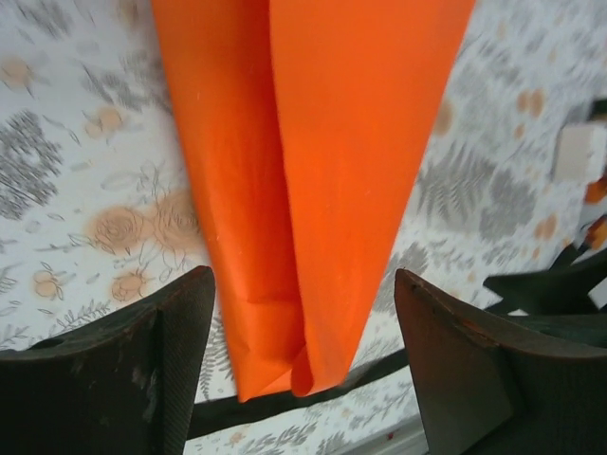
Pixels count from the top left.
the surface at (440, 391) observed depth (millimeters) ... 97
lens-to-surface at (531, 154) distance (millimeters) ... 527
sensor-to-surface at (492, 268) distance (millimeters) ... 527
